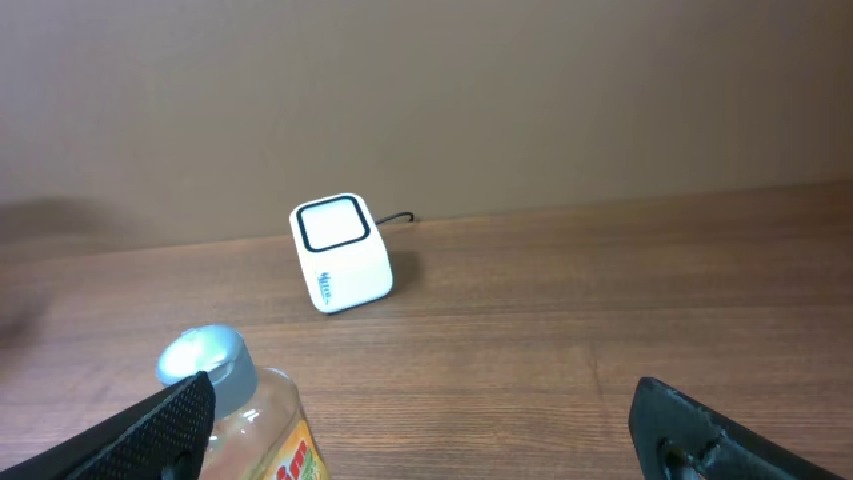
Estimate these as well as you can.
The white scanner at (341,252) measures 3.5 in across.
The depth at the silver cap at (208,348) is 6.3 in.
Of the white scanner at (341,252) and the bottle at (261,447), the more remote from the camera is the white scanner.
